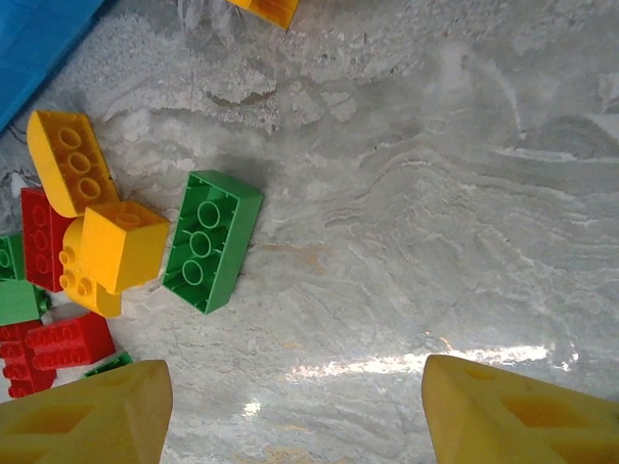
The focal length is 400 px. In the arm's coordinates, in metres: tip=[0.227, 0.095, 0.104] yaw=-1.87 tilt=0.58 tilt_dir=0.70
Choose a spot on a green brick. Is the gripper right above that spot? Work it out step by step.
Green brick: at (17, 302)
Spot straight below the gripper: (398, 281)
Error right in the image: about -0.263 m
Error up in the image: about -0.041 m
Image right, in the arm's axes = (cos(yaw), sin(yaw)) = (cos(-1.87), sin(-1.87)) = (-0.295, -0.956)
Image up, in the arm's axes = (-sin(yaw), cos(yaw)) = (0.956, -0.295)
Move = error right * image right + error up * image up = -0.263 * (-0.295, -0.956) + (-0.041) * (0.956, -0.295) = (0.038, 0.264) m
Goal = tip + move = (0.227, 0.095) + (0.038, 0.264) = (0.265, 0.359) m
Length of the move = sqrt(0.038^2 + 0.264^2) = 0.267 m
Lined up (within 0.02 m)? 0.267 >= 0.02, so no
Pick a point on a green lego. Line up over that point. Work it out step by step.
Green lego: at (220, 210)
Spot straight below the gripper: (398, 281)
Error right in the image: about -0.077 m
Error up in the image: about 0.031 m
Image right, in the arm's axes = (cos(yaw), sin(yaw)) = (cos(-1.87), sin(-1.87)) = (-0.295, -0.956)
Image up, in the arm's axes = (-sin(yaw), cos(yaw)) = (0.956, -0.295)
Move = error right * image right + error up * image up = -0.077 * (-0.295, -0.956) + 0.031 * (0.956, -0.295) = (0.052, 0.064) m
Goal = tip + move = (0.227, 0.095) + (0.052, 0.064) = (0.279, 0.159) m
Length of the move = sqrt(0.052^2 + 0.064^2) = 0.082 m
Lined up before the move (within 0.02 m)? 0.082 >= 0.02, so no
